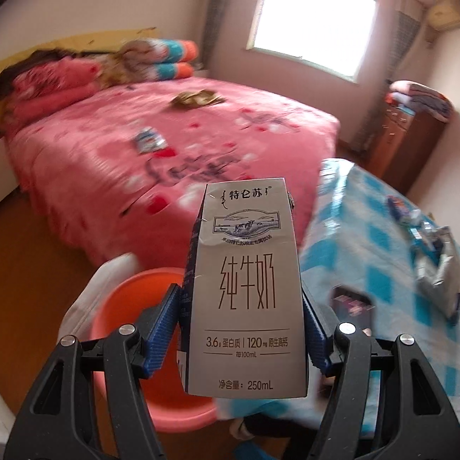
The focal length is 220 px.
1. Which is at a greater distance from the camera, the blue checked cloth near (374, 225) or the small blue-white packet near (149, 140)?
the small blue-white packet
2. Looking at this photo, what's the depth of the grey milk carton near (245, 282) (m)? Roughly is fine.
0.10 m
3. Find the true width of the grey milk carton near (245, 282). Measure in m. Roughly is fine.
0.06 m
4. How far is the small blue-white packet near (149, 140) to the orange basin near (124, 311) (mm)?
543 mm
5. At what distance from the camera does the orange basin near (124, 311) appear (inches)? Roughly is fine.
11 in
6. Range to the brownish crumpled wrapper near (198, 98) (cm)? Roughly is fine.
96 cm
